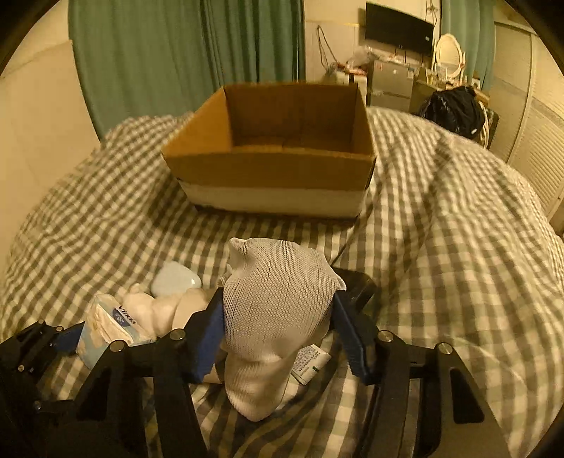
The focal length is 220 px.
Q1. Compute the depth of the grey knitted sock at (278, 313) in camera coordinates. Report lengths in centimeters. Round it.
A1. around 11 cm

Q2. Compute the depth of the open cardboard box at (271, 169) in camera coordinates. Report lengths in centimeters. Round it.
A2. around 19 cm

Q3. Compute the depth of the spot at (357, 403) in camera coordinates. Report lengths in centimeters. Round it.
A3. around 10 cm

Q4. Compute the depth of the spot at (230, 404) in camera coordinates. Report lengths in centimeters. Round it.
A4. around 13 cm

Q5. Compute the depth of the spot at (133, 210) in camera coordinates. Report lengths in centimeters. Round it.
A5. around 24 cm

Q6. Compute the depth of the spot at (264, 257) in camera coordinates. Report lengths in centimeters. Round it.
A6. around 11 cm

